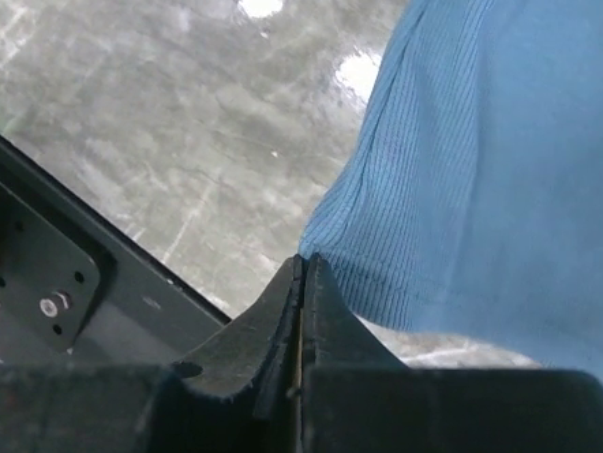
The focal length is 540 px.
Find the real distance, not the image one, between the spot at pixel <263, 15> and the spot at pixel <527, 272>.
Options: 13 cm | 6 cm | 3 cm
13 cm
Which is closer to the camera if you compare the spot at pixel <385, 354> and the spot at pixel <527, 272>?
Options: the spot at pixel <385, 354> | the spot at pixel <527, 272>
the spot at pixel <385, 354>
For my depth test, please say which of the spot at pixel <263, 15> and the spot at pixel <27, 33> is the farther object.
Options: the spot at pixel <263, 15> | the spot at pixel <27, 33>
the spot at pixel <27, 33>
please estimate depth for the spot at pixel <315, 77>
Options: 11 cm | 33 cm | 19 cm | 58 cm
19 cm
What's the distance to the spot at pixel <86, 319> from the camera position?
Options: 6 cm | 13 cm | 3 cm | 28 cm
28 cm
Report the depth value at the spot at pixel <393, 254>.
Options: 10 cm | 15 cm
15 cm
